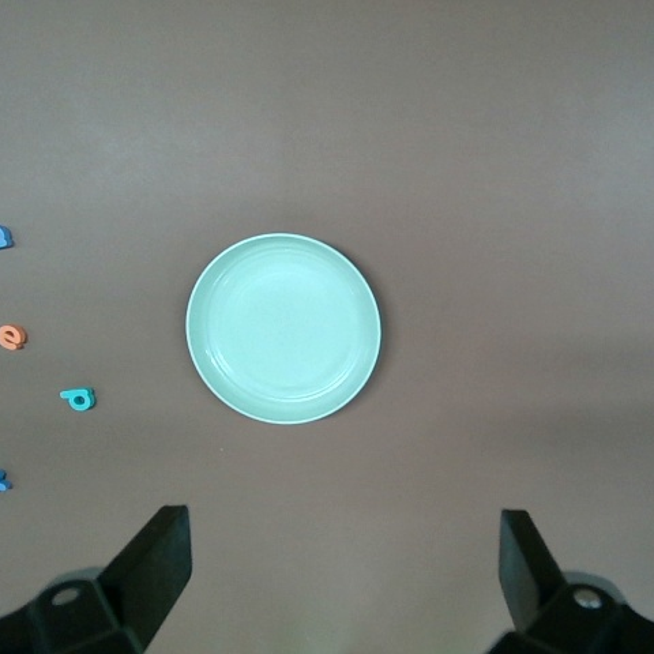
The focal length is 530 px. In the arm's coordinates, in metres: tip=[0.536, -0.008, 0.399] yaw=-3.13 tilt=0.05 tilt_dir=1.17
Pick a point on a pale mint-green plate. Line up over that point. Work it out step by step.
Pale mint-green plate: pixel (282, 326)
Going straight down, the gripper lands at: (378, 326)
Error right in the image ~ -0.101 m
Error up in the image ~ -0.002 m
Image right, in the arm's axes = (cos(yaw), sin(yaw)) = (cos(-3.13), sin(-3.13)) = (-1.000, -0.012)
Image up, in the arm's axes = (-sin(yaw), cos(yaw)) = (0.012, -1.000)
Move = error right * image right + error up * image up = -0.101 * (-1.000, -0.012) + (-0.002) * (0.012, -1.000) = (0.101, 0.003) m
Goal = tip + move = (0.536, -0.008) + (0.101, 0.003) = (0.637, -0.005) m
Length of the move = sqrt(0.101**2 + 0.003**2) = 0.101 m
Lined up already (within 0.02 m)? 0.101 >= 0.02, so no
